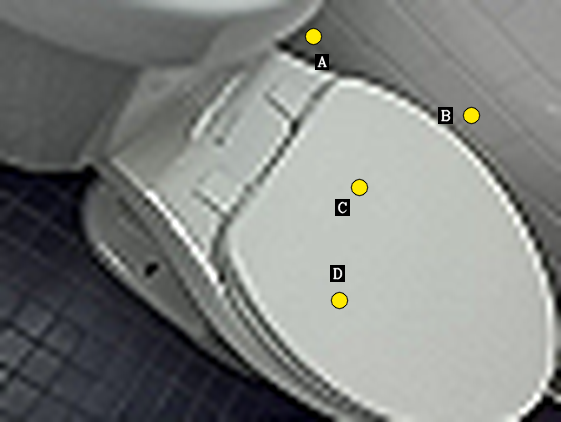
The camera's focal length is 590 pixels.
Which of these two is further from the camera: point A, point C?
Point A lies farther out.
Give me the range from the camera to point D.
That's 611 millimetres.
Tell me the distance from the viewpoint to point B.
Estimated at 749 millimetres.
